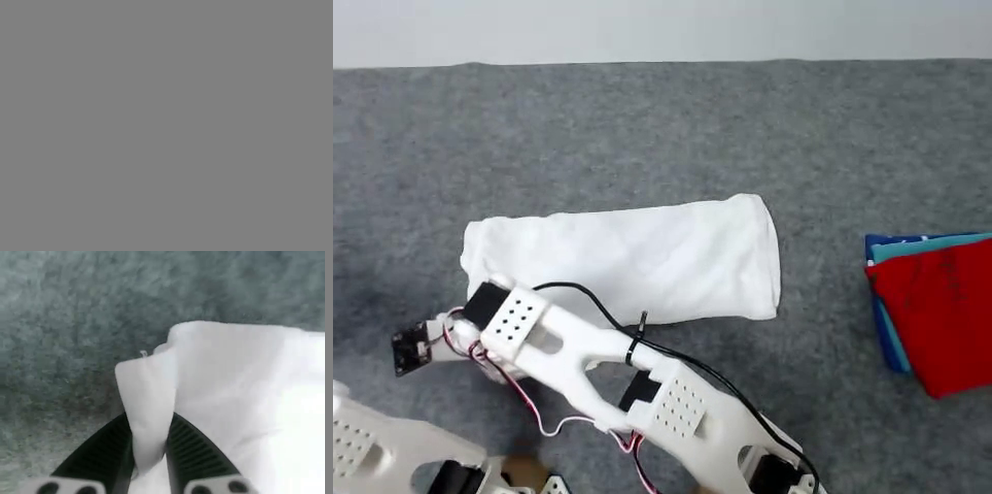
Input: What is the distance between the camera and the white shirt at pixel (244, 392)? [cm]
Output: 12.8 cm
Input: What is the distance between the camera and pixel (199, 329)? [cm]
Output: 11.5 cm
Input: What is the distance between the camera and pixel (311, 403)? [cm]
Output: 13.3 cm
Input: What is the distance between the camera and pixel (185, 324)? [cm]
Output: 11.4 cm
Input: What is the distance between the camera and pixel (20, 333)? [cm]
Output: 10.8 cm
